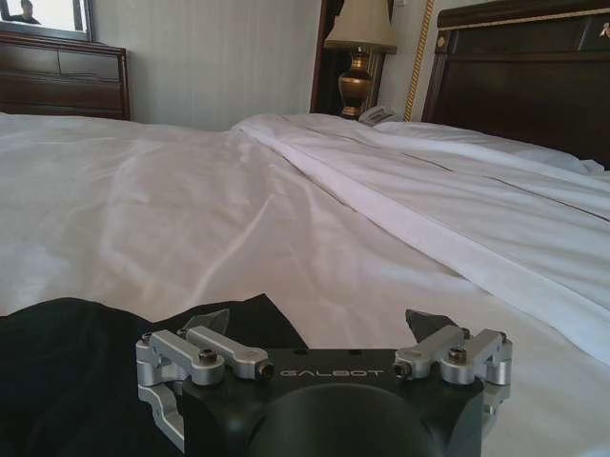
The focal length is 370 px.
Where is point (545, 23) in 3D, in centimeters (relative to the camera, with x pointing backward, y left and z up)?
(-135.3, -89.4, 76.6)

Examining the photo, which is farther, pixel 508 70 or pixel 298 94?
pixel 298 94

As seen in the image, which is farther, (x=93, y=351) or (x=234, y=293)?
(x=234, y=293)

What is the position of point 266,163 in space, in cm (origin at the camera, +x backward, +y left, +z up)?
(-89.3, 8.2, 16.5)

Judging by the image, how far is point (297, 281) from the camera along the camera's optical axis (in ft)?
1.428

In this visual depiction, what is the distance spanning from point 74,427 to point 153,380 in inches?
4.20

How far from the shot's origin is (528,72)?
1430 millimetres

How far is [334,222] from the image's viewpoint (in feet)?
1.934

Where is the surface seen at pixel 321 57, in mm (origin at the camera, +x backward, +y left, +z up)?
(-3301, -186, 1554)

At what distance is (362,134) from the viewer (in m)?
1.061

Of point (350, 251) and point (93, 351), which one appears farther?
point (350, 251)

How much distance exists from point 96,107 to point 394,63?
6.607 ft

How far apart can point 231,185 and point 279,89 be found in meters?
2.960

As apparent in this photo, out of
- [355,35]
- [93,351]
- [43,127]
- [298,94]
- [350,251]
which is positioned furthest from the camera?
[298,94]

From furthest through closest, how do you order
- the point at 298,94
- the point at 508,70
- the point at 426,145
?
the point at 298,94, the point at 508,70, the point at 426,145

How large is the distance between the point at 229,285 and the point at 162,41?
3.173 metres

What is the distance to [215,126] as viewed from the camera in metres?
3.338

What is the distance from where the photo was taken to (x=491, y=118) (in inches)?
63.04

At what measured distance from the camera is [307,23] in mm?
3257

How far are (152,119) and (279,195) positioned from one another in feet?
9.420

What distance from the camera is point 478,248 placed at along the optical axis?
0.446 metres

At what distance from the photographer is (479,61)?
5.357 feet

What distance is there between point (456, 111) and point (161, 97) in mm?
2386
